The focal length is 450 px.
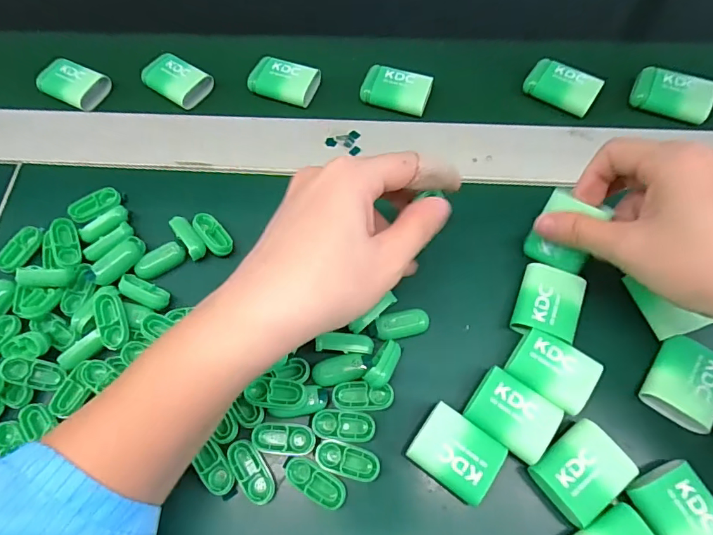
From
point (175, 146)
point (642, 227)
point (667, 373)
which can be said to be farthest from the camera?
point (175, 146)

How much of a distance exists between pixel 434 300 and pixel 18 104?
14.32 inches

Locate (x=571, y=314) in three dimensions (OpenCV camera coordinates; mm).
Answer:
(124, 27, 271)

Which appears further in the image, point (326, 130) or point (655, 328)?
point (326, 130)

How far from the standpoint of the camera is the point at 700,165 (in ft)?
0.714

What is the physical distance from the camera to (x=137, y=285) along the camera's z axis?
0.276 meters

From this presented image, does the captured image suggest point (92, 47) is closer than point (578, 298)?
No

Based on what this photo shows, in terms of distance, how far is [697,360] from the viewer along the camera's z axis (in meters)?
0.258

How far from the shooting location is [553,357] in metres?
0.258

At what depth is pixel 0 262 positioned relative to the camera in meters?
0.279

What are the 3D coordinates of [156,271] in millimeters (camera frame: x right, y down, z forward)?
(-129, 3, 285)

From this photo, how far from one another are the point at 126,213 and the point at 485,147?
0.838 ft

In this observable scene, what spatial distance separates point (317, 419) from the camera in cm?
25.2

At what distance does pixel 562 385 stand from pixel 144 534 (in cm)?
21.7

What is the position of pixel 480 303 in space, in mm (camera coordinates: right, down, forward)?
(76, 23, 286)

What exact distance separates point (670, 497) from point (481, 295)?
13.4 centimetres

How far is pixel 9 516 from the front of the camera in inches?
6.01

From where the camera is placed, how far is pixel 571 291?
0.903 ft

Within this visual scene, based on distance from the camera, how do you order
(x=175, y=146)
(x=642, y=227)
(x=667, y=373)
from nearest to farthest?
(x=642, y=227)
(x=667, y=373)
(x=175, y=146)

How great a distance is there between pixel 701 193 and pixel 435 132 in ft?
0.557

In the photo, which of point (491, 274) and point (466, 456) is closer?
point (466, 456)

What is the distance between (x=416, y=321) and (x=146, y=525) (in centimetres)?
16.8

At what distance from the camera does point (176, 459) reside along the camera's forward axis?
0.588ft
